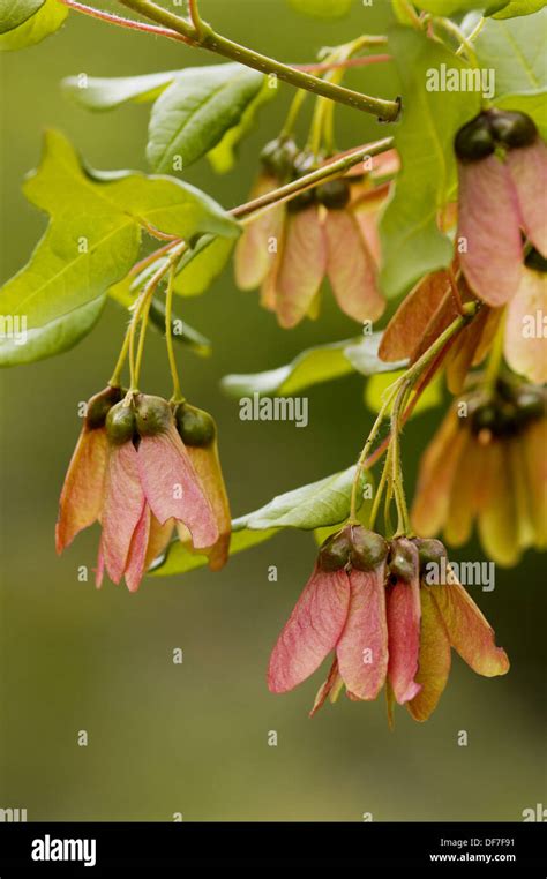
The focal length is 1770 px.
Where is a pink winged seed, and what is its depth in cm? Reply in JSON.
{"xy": [489, 230], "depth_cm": 22.3}
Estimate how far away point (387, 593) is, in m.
0.23
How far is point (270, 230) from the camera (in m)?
0.30
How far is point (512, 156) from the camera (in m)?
0.22
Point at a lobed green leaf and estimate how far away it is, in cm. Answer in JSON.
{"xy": [306, 505], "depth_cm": 24.3}
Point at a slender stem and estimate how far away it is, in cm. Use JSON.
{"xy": [405, 385], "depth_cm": 24.0}
